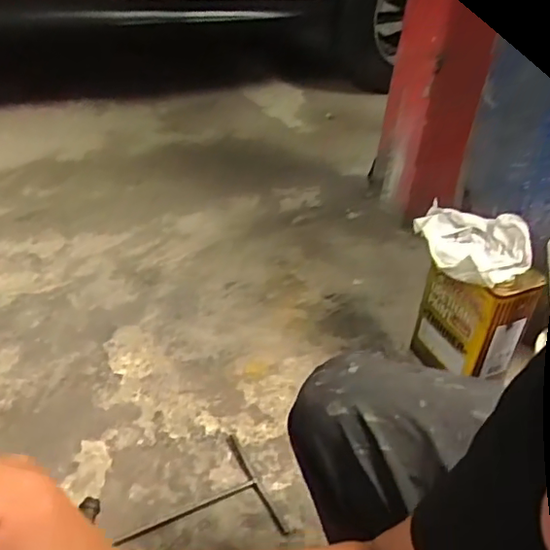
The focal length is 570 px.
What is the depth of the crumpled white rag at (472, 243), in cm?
88.1
